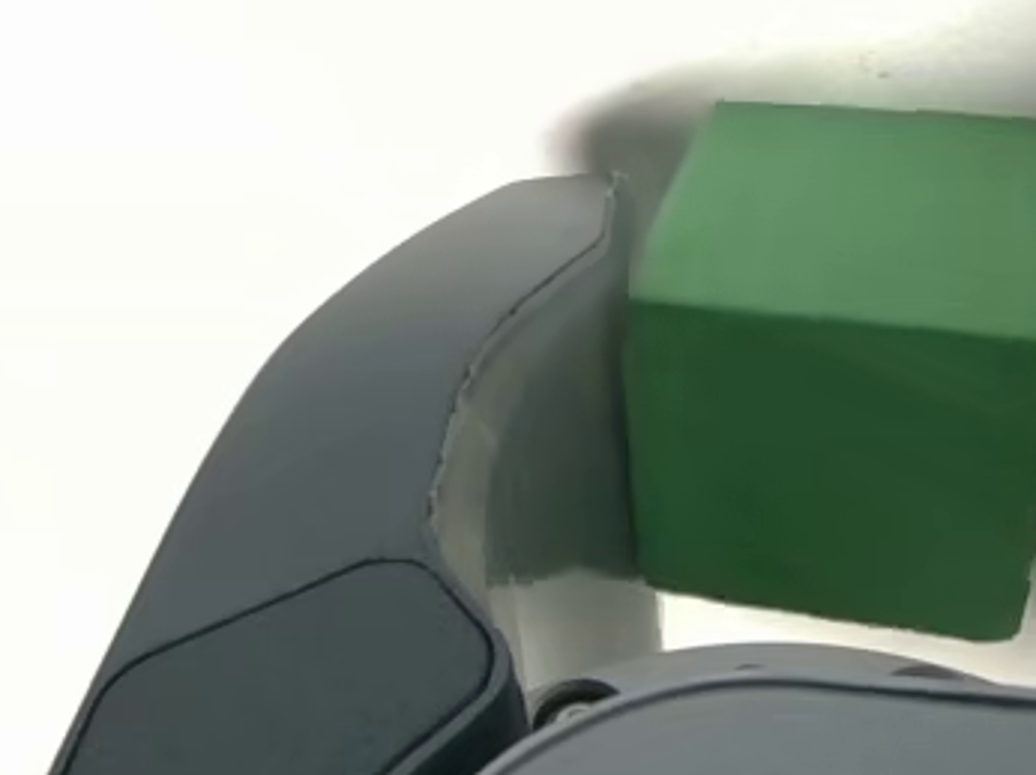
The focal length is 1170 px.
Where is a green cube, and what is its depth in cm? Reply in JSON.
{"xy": [851, 306], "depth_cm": 10.2}
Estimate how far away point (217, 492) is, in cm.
8.2
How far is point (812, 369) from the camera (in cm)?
10.5
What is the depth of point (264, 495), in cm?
8.1
